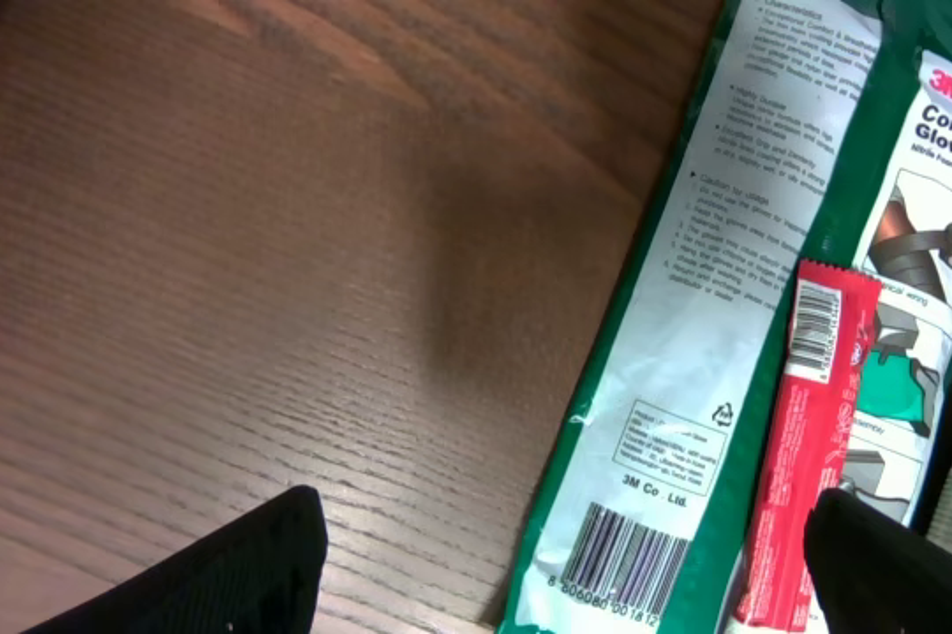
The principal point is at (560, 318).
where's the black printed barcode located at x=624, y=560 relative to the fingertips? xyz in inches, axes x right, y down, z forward 0.9, 1.9, 3.8
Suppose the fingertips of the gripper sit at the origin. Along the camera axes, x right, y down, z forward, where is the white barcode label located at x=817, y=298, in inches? 3.5, -1.6, 3.9
